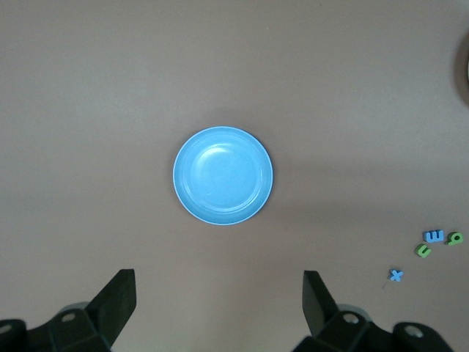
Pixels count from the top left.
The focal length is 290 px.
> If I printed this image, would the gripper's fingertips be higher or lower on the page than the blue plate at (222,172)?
The gripper's fingertips are lower in the image.
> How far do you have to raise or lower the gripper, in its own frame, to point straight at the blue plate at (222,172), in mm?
The gripper should go 38 millimetres up.
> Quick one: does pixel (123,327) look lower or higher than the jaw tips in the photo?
Pixel (123,327) is lower in the photo.
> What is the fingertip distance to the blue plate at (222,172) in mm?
429 millimetres in a straight line.
